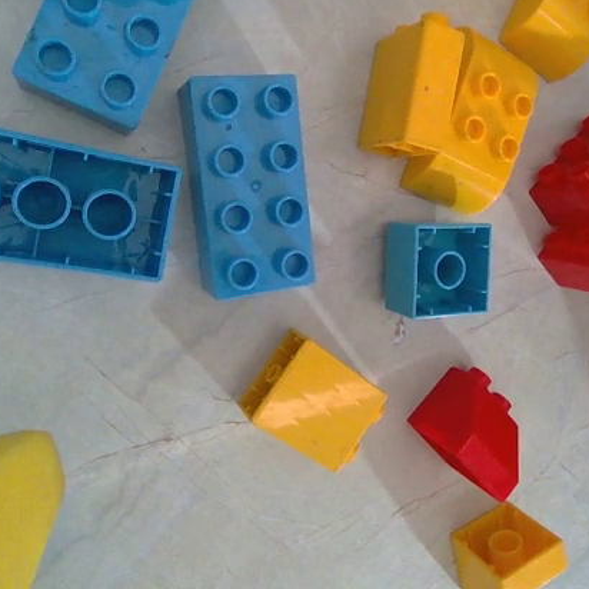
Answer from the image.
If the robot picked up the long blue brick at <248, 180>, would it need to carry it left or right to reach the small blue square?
right
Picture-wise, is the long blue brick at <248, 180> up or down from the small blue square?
up
